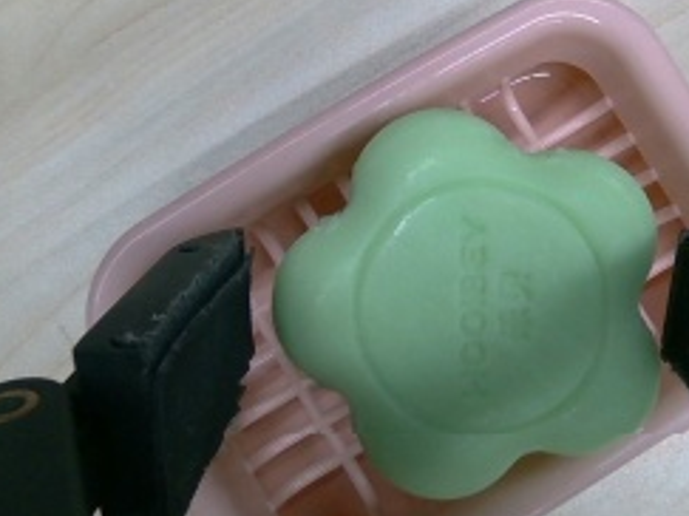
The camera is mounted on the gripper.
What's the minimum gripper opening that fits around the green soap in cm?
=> 4.9 cm.
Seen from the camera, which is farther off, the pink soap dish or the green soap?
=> The pink soap dish.
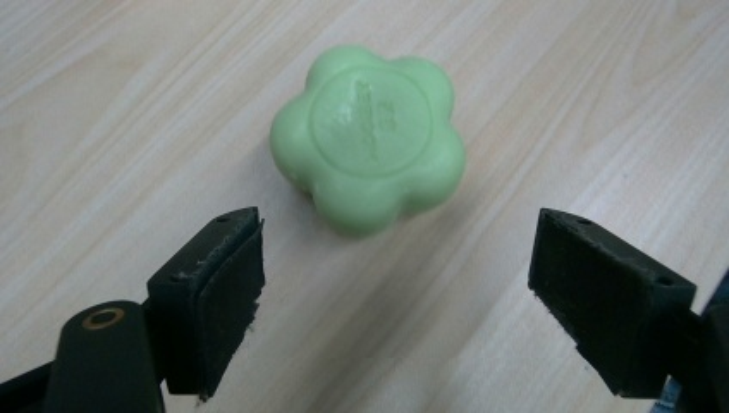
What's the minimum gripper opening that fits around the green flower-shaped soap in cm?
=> 6.2 cm.
